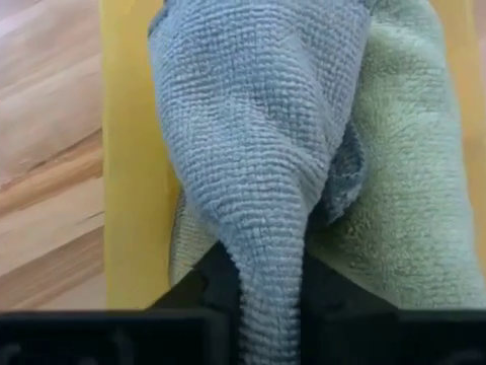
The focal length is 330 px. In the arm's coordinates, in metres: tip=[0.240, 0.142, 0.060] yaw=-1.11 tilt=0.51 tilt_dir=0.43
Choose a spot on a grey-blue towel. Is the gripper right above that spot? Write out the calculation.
Grey-blue towel: at (255, 132)
Going straight down, the gripper lands at: (241, 241)
Offset right in the image ≈ -0.003 m
Offset up in the image ≈ 0.026 m
Image right, in the arm's axes = (cos(yaw), sin(yaw)) = (cos(-1.11), sin(-1.11)) = (0.445, -0.896)
Image up, in the arm's axes = (-sin(yaw), cos(yaw)) = (0.896, 0.445)
Move = offset right × image right + offset up × image up = -0.003 × (0.445, -0.896) + 0.026 × (0.896, 0.445) = (0.022, 0.014) m
New position = tip + move = (0.240, 0.142) + (0.022, 0.014) = (0.262, 0.156) m
Distance to move = √(0.022² + 0.014²) = 0.026 m
Lined up (within 0.02 m)? 0.026 ≥ 0.02, so no
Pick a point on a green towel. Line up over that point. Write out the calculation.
Green towel: at (412, 183)
Going straight down, the gripper lands at: (241, 241)
Offset right in the image ≈ 0.041 m
Offset up in the image ≈ 0.017 m
Image right, in the arm's axes = (cos(yaw), sin(yaw)) = (cos(-1.11), sin(-1.11)) = (0.445, -0.896)
Image up, in the arm's axes = (-sin(yaw), cos(yaw)) = (0.896, 0.445)
Move = offset right × image right + offset up × image up = 0.041 × (0.445, -0.896) + 0.017 × (0.896, 0.445) = (0.033, -0.029) m
New position = tip + move = (0.240, 0.142) + (0.033, -0.029) = (0.273, 0.113) m
Distance to move = √(0.033² + (-0.029)²) = 0.044 m
Lined up to begin with (within 0.02 m)? 0.044 ≥ 0.02, so no
